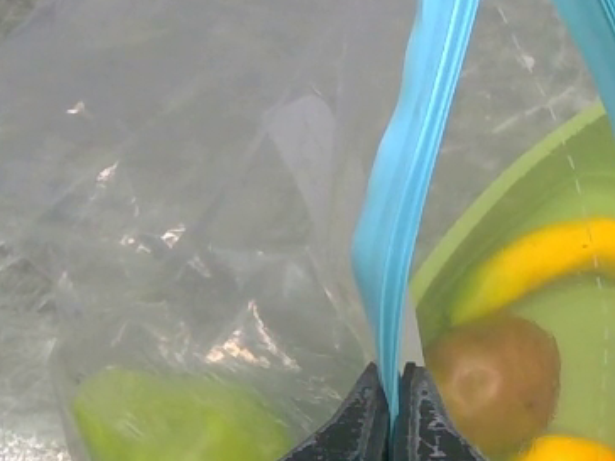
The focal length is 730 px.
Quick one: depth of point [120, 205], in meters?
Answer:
0.388 meters or so.
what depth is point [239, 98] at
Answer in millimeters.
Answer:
About 431 millimeters.
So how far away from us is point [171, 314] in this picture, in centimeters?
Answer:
Approximately 36.2 centimeters.
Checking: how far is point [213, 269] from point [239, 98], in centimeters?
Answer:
roughly 10.9 centimeters
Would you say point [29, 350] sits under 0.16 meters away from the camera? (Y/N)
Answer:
N
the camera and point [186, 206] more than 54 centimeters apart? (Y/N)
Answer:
N
